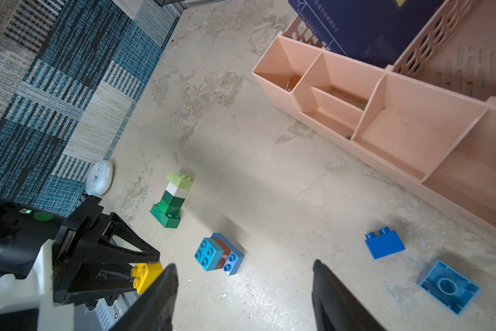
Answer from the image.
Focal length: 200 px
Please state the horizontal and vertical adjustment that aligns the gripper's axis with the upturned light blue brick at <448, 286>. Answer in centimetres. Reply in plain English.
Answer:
The sideways and vertical offset from the gripper's axis to the upturned light blue brick at <448, 286> is 19.7 cm to the right and 9.4 cm down.
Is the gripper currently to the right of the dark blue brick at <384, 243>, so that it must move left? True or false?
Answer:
False
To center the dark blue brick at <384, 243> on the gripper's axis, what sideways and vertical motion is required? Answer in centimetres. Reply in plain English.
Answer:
The sideways and vertical offset from the gripper's axis to the dark blue brick at <384, 243> is 15.0 cm to the right and 7.7 cm down.
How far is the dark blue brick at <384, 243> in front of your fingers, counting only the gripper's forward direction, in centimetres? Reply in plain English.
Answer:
The approach depth from the fingertips to the dark blue brick at <384, 243> is about 9.6 cm.
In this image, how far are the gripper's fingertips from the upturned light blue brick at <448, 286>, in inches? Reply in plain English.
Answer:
Measured at the fingertips, my distance to the upturned light blue brick at <448, 286> is 8.9 in.
